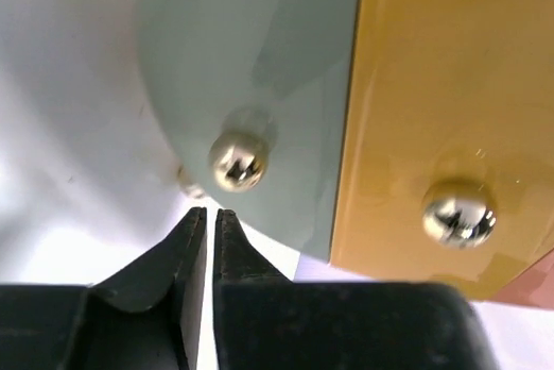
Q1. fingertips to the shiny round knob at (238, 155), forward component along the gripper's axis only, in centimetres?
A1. 0.9 cm

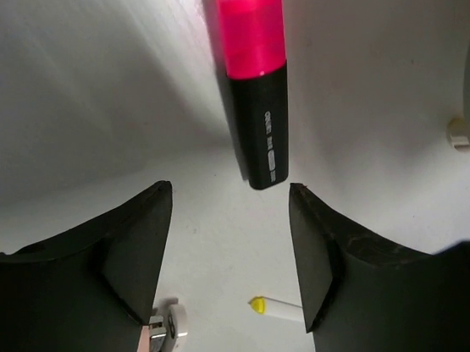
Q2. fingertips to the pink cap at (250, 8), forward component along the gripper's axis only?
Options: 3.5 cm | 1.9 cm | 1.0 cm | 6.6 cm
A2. 3.5 cm

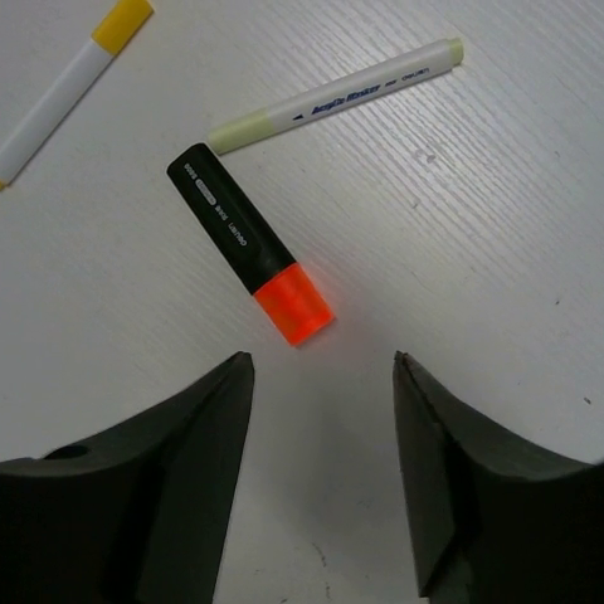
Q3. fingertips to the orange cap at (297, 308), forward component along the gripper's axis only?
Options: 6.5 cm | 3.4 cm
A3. 6.5 cm

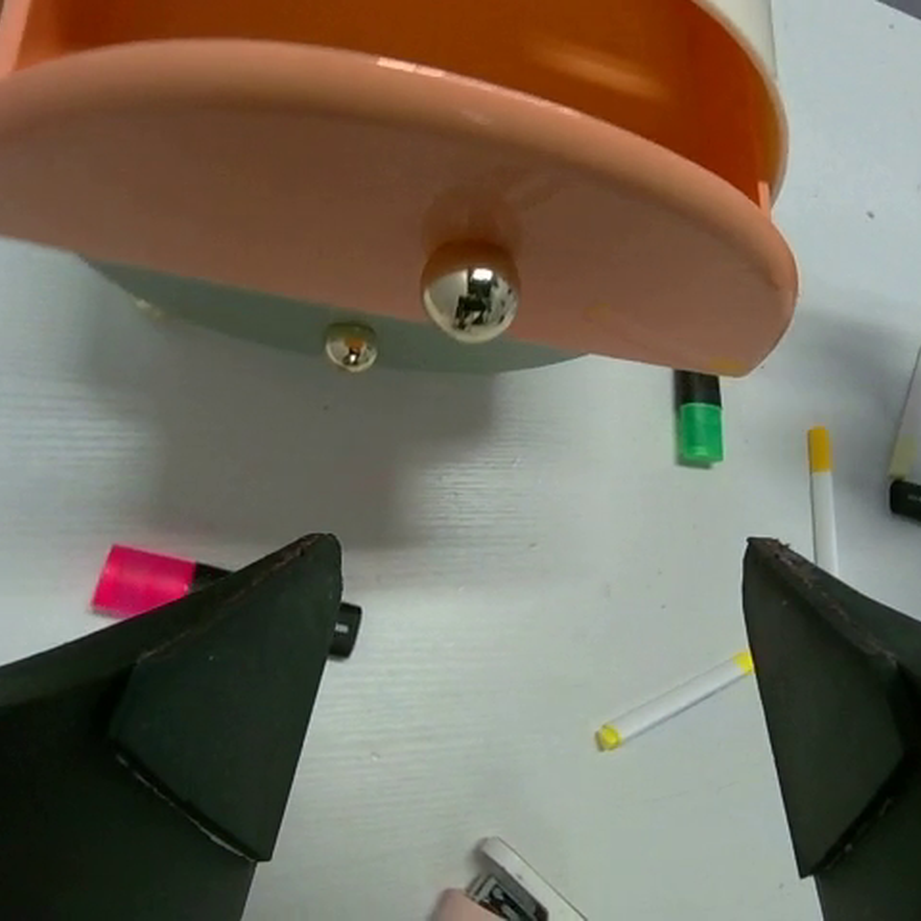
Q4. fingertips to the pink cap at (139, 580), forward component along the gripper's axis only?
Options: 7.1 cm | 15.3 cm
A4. 7.1 cm

